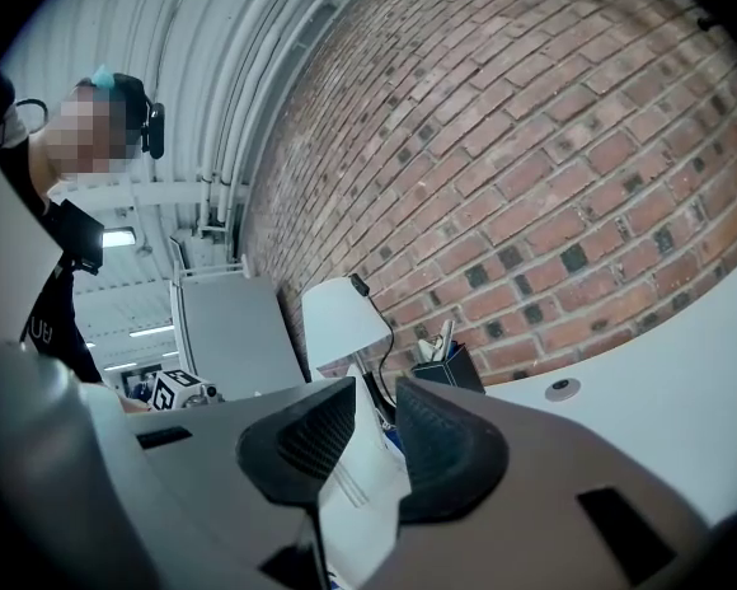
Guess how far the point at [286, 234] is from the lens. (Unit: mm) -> Approx. 1002 mm.
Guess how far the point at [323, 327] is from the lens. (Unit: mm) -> Approx. 393 mm.
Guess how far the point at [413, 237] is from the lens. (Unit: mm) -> Approx. 456 mm.
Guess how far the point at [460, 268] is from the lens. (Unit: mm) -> Approx. 388 mm.
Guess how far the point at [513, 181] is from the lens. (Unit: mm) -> Approx. 273 mm.
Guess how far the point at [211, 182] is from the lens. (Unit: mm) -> Approx. 1192 mm.
